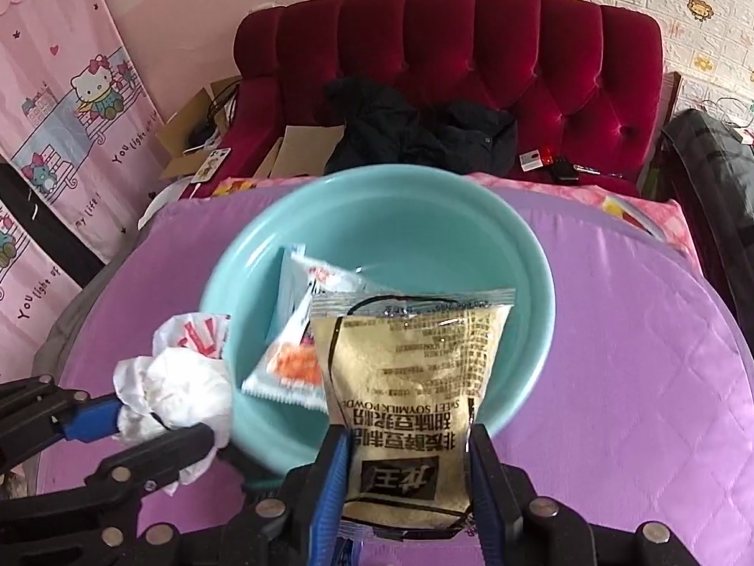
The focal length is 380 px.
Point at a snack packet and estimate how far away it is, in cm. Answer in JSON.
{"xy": [405, 364], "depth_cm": 12.8}
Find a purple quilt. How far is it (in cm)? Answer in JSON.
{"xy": [644, 417], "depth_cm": 28.0}
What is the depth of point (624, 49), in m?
0.68
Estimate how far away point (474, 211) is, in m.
0.31
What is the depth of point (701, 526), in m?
0.22
